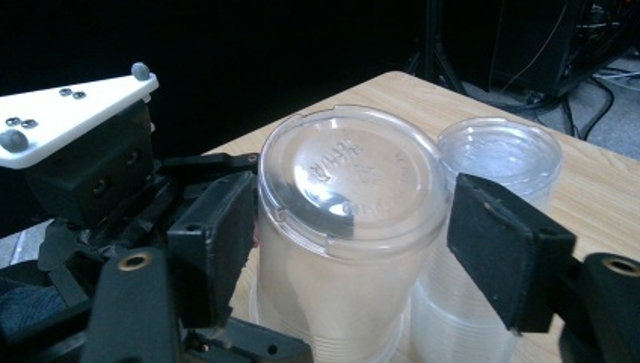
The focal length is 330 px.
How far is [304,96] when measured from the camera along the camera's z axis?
121.4 cm

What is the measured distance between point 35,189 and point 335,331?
5.24 inches

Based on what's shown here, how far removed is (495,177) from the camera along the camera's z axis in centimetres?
12.6

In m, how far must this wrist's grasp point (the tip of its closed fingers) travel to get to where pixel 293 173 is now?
0.02

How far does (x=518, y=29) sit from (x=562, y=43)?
0.17 m

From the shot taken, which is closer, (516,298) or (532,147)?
(516,298)

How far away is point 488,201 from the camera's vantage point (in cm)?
8.4

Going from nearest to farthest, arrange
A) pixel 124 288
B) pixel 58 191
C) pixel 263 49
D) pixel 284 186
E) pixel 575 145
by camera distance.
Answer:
pixel 124 288, pixel 284 186, pixel 58 191, pixel 575 145, pixel 263 49

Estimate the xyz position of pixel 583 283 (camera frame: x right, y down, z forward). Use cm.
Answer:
(5.0, 1.9, 6.2)

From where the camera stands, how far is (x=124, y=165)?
14.9 cm

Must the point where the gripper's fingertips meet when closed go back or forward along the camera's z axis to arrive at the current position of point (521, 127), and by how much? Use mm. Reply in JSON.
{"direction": "forward", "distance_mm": 31}

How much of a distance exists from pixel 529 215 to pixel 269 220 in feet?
0.22

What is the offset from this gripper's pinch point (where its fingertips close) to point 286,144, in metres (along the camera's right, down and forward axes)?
(-0.020, -0.019, 0.001)

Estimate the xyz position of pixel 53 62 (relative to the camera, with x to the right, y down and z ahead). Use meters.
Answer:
(-0.625, -0.278, 0.765)

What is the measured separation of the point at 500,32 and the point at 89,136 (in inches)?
63.14

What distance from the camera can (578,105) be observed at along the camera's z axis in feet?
4.69

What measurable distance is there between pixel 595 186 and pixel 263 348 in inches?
15.51

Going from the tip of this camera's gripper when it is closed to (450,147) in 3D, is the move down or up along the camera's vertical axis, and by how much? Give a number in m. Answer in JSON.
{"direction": "up", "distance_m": 0.022}

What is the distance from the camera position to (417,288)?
20.3 centimetres

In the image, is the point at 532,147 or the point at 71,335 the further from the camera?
the point at 532,147

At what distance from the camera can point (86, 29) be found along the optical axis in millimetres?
770

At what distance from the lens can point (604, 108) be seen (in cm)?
137.1

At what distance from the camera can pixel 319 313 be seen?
0.405 ft

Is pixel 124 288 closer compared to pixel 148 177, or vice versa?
pixel 124 288

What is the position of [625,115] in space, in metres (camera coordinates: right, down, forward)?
(1.245, -0.265, 1.326)

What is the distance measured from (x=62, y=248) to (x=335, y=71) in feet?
3.97

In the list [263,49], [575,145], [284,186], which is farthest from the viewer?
[263,49]
